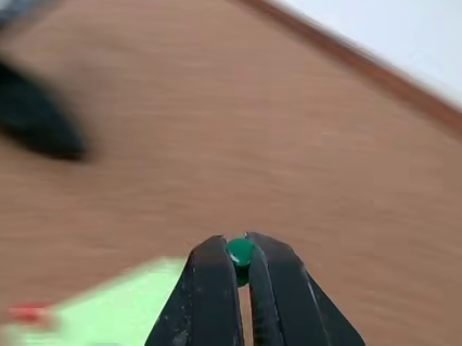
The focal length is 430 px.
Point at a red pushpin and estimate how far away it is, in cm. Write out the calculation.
Location: (33, 315)
Endpoints: (11, 316), (51, 316)
Apparent size = 51 − 11 = 40 px
Physical size ≈ 1.7 cm
Distance from the camera = focal length × physical size ÷ apparent size = 430 × 1.7 ÷ 40 = 18.3 cm
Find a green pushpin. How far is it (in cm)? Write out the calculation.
Location: (240, 247)
Endpoints: (240, 238), (240, 285)
Apparent size = 285 − 238 = 47 px
Physical size ≈ 1.1 cm
Distance from the camera = focal length × physical size ÷ apparent size = 430 × 1.1 ÷ 47 = 10.1 cm
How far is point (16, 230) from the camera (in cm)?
19.7
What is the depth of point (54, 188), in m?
0.21
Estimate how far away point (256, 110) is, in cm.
24.0
